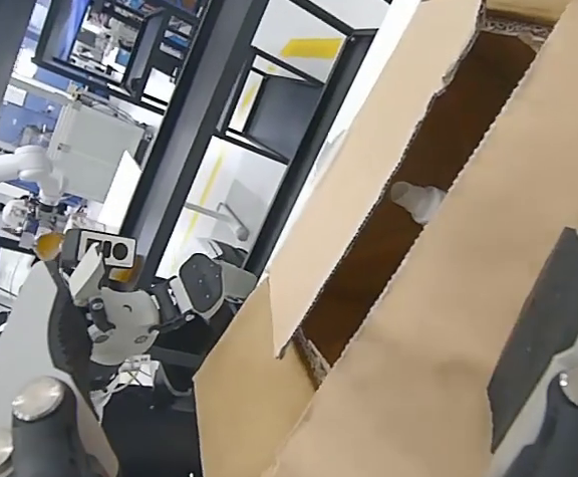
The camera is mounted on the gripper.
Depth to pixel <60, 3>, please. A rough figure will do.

1.38 meters.

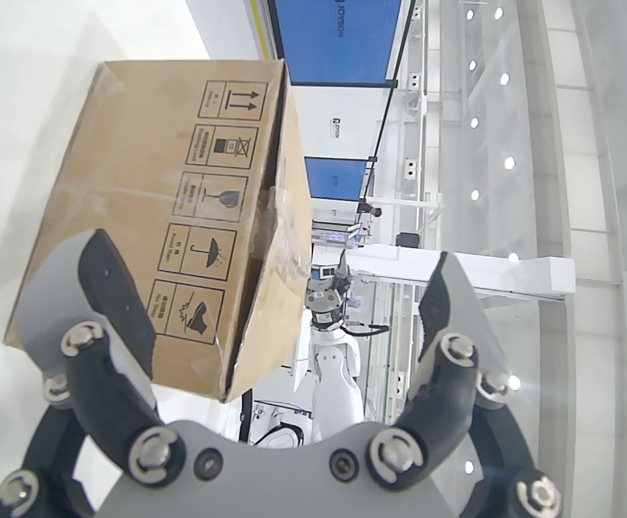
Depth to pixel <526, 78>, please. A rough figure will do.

5.65 meters.

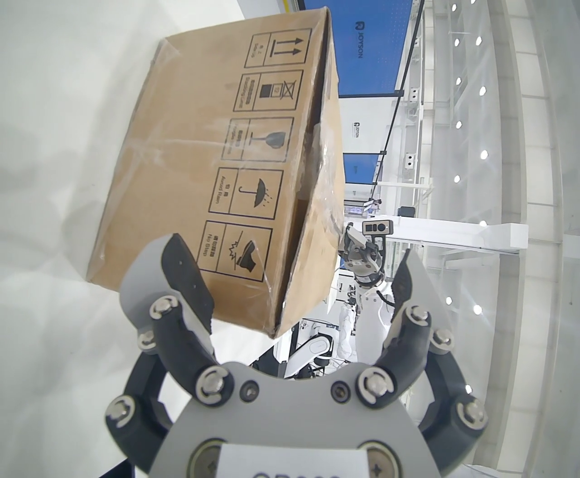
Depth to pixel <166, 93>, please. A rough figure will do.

0.17 meters.

